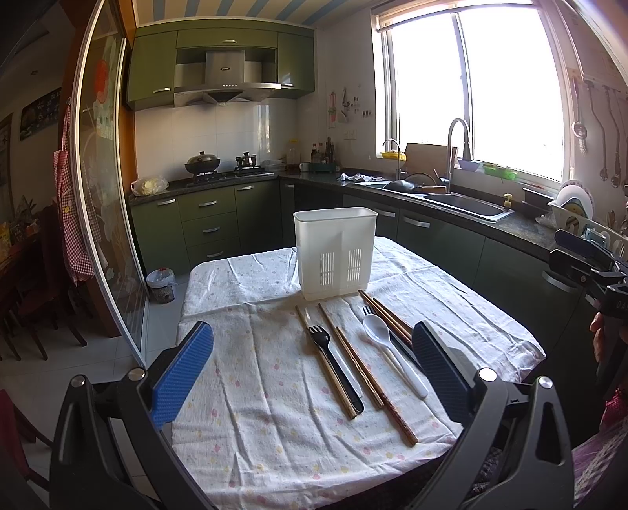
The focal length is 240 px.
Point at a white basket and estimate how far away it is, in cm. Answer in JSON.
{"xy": [334, 239], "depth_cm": 40.7}
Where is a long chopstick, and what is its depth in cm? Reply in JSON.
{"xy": [345, 401], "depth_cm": 25.0}
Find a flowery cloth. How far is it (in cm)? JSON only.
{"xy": [262, 432], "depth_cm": 21.2}
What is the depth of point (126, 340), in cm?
90.8
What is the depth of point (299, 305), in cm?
43.7
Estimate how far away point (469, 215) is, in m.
0.722
